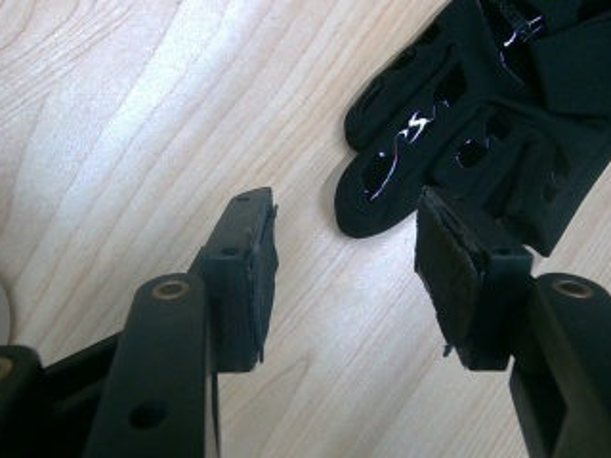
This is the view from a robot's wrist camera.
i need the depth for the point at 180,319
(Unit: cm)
6.8

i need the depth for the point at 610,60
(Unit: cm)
17.6

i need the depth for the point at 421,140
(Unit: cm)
15.8

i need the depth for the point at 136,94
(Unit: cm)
15.6

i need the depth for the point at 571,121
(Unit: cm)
17.1

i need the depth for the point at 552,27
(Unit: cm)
17.2

